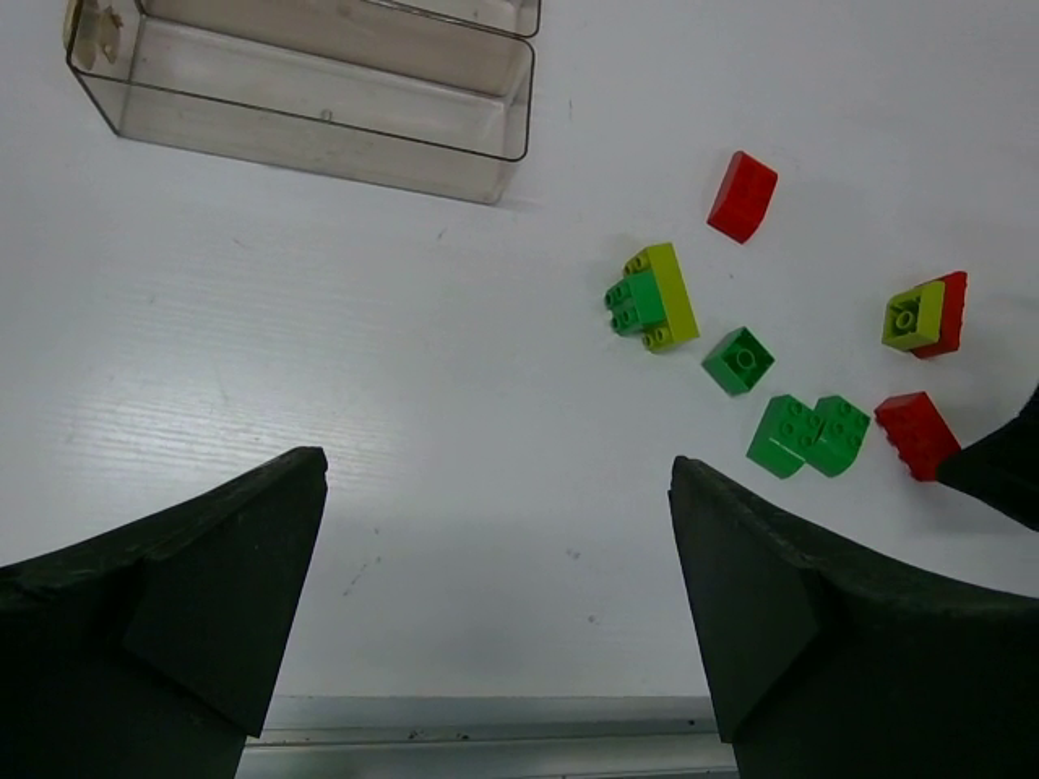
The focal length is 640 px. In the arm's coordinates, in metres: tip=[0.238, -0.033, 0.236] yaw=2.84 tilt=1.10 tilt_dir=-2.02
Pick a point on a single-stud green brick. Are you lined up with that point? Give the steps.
Single-stud green brick: at (737, 364)
Where the gripper would land if lowered vertically: (399, 497)
Offset right in the image ≈ 0.211 m
Offset up in the image ≈ 0.087 m
Image right, in the arm's axes = (cos(yaw), sin(yaw)) = (cos(2.84), sin(2.84)) = (-0.955, 0.297)
Image up, in the arm's axes = (-sin(yaw), cos(yaw)) = (-0.297, -0.955)
Move = offset right × image right + offset up × image up = 0.211 × (-0.955, 0.297) + 0.087 × (-0.297, -0.955) = (-0.227, -0.020) m
New position = tip + move = (0.238, -0.033) + (-0.227, -0.020) = (0.011, -0.053) m
Distance to move = √((-0.227)² + (-0.020)²) = 0.228 m
Lined up (within 0.02 m)? 0.228 ≥ 0.02, so no
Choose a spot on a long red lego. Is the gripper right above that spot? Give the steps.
Long red lego: at (911, 421)
Where the gripper would land if lowered vertically: (399, 497)
Offset right in the image ≈ 0.345 m
Offset up in the image ≈ 0.056 m
Image right, in the arm's axes = (cos(yaw), sin(yaw)) = (cos(2.84), sin(2.84)) = (-0.955, 0.297)
Image up, in the arm's axes = (-sin(yaw), cos(yaw)) = (-0.297, -0.955)
Move = offset right × image right + offset up × image up = 0.345 × (-0.955, 0.297) + 0.056 × (-0.297, -0.955) = (-0.346, 0.049) m
New position = tip + move = (0.238, -0.033) + (-0.346, 0.049) = (-0.108, 0.016) m
Distance to move = √((-0.346)² + 0.049²) = 0.349 m
Lined up (within 0.02 m)? 0.349 ≥ 0.02, so no
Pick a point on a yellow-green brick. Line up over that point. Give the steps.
Yellow-green brick: at (658, 258)
Where the gripper would land if lowered vertically: (399, 497)
Offset right in the image ≈ 0.150 m
Offset up in the image ≈ 0.148 m
Image right, in the arm's axes = (cos(yaw), sin(yaw)) = (cos(2.84), sin(2.84)) = (-0.955, 0.297)
Image up, in the arm's axes = (-sin(yaw), cos(yaw)) = (-0.297, -0.955)
Move = offset right × image right + offset up × image up = 0.150 × (-0.955, 0.297) + 0.148 × (-0.297, -0.955) = (-0.187, -0.097) m
New position = tip + move = (0.238, -0.033) + (-0.187, -0.097) = (0.051, -0.130) m
Distance to move = √((-0.187)² + (-0.097)²) = 0.211 m
Lined up before the move (within 0.02 m)? 0.211 ≥ 0.02, so no
